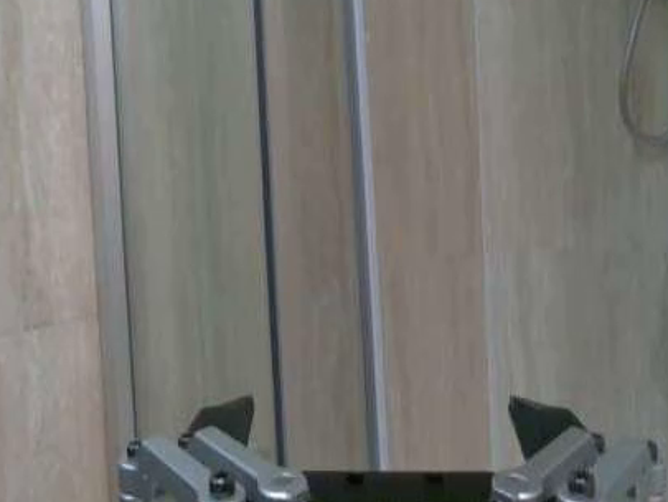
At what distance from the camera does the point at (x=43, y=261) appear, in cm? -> 68.3
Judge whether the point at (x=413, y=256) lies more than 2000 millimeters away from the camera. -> no
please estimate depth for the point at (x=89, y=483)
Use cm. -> 71.9
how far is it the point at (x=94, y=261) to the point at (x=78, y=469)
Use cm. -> 20.6
